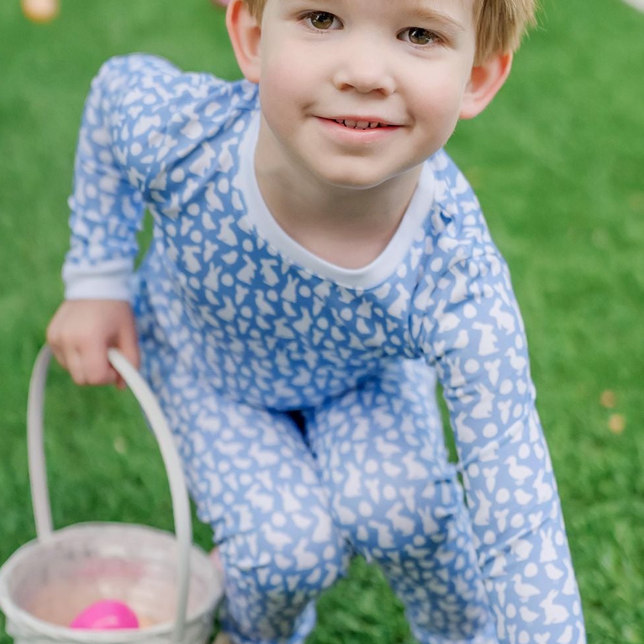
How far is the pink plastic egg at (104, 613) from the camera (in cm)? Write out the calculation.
Opposite edges: (70, 622), (138, 620)
Real size ≈ 9.2 cm
Apparent size = √((138 − 70)² + (622 − 620)²) = 68 px
Focal length ≈ 1450 px
Distance = focal length × real size / apparent size = 1450 × 9.2 / 68 = 196.2 cm
